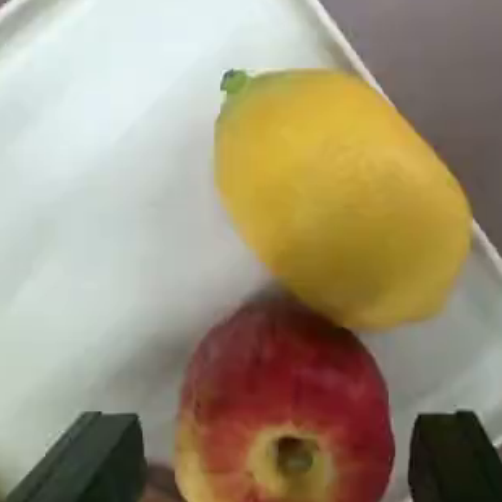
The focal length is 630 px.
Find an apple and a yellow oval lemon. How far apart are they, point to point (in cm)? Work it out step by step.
Apple: pixel (282, 454), depth ~ 18.3 cm
Yellow oval lemon: pixel (340, 198), depth ~ 16.1 cm
Offset in the image plane ~ 7.6 cm
Depth offset = 18.3 - 16.1 = 2.2 cm
Distance = sqrt(offset in the image plane**2 + depth offset**2) = sqrt(7.6**2 + 2.2**2) = 7.9 cm
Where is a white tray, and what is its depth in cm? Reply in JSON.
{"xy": [28, 198], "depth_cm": 21.6}
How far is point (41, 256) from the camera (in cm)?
22.0
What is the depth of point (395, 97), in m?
0.216
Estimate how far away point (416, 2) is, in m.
0.211
